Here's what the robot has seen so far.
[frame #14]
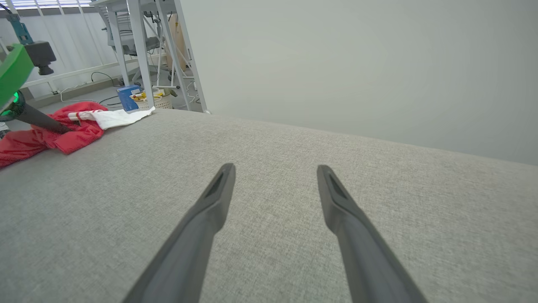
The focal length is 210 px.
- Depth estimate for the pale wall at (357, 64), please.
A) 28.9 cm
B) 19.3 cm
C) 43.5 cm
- C
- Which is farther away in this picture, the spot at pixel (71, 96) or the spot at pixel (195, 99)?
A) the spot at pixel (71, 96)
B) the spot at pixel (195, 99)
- A
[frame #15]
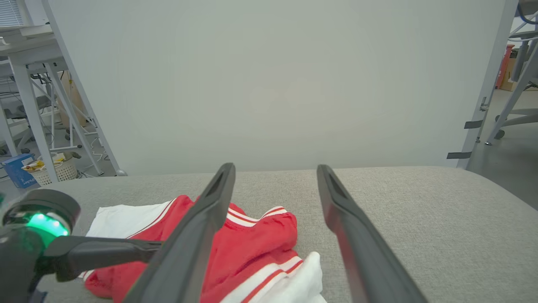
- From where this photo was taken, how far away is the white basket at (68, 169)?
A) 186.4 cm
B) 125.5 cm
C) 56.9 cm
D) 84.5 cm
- B
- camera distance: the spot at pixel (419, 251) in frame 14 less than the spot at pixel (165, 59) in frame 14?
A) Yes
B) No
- A
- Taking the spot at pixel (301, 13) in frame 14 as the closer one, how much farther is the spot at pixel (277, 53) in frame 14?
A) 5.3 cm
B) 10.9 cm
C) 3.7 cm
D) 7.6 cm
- D
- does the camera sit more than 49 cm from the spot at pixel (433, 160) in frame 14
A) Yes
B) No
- B
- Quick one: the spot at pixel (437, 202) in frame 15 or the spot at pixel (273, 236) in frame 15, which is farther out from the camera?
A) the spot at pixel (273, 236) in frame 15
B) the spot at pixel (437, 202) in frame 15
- B
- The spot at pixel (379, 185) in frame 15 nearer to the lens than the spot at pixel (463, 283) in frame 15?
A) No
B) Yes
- A
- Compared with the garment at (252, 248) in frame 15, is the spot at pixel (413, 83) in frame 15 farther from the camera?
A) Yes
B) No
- A
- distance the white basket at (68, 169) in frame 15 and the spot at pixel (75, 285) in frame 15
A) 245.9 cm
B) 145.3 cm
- B
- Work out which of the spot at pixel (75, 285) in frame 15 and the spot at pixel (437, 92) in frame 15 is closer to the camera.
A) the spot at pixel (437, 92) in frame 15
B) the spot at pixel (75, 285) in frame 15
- B
